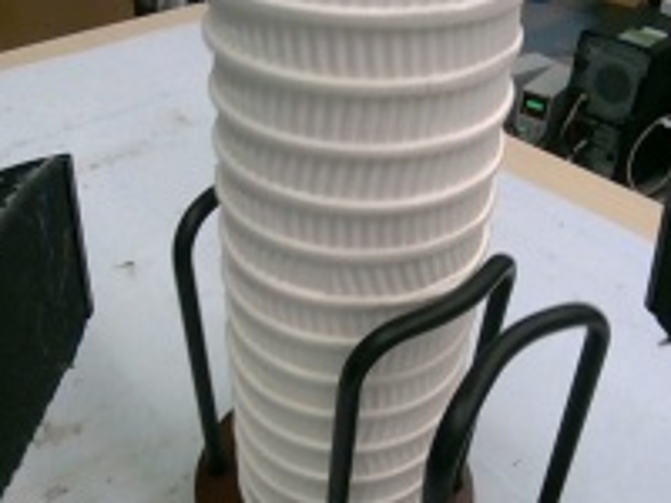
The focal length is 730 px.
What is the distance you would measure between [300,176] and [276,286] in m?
0.034

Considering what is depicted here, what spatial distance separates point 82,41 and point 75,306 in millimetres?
640

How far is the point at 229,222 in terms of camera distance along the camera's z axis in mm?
196

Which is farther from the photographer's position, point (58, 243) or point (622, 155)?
point (622, 155)

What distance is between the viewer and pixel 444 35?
149mm

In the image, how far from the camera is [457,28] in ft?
0.488

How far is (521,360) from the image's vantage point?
0.354 metres

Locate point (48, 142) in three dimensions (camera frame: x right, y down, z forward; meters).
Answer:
(-0.203, -0.077, 0.505)

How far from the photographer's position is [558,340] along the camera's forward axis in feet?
1.202

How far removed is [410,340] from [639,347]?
212mm

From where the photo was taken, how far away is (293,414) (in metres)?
0.214

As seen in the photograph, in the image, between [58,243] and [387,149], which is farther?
[387,149]

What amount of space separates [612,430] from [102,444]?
0.219 m

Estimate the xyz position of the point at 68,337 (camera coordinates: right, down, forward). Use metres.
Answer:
(-0.037, 0.012, 0.099)

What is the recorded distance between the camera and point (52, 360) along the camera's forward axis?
3.68 inches

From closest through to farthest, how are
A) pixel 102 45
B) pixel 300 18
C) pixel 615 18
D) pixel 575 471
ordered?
pixel 300 18 < pixel 575 471 < pixel 102 45 < pixel 615 18

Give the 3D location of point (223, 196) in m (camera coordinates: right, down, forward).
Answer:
(-0.030, -0.015, 0.193)

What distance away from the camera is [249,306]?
202 millimetres

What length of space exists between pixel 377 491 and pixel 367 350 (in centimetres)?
7.3

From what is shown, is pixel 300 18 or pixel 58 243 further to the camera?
pixel 300 18

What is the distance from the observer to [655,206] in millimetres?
484

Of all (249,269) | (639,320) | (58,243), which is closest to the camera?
(58,243)

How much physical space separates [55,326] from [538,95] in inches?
69.74
